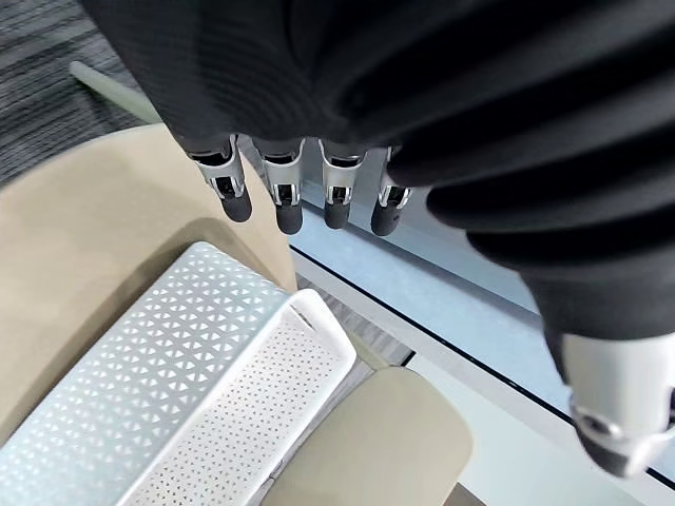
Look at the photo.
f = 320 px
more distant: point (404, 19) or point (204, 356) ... Point (204, 356)
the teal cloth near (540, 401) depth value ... No teal cloth in this image
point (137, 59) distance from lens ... 6.3 centimetres
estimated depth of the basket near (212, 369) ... 21.7 centimetres
